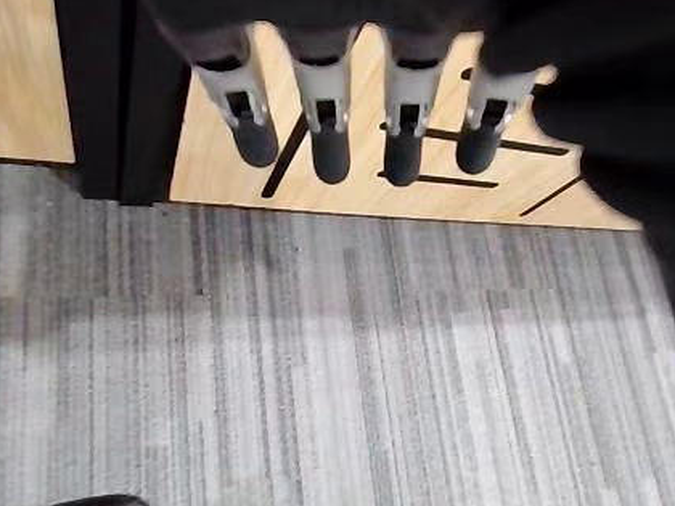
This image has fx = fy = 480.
From the camera's viewpoint, the closer of the spot at (511, 275) and the spot at (299, 375) is the spot at (299, 375).
Relative to the camera, the spot at (71, 481) sits at a depth of 24in.
The camera is separated from the spot at (214, 344) by 28in.
The spot at (193, 39) appears at a camera distance of 5in.
The spot at (151, 251) has a depth from the camera of 29in.
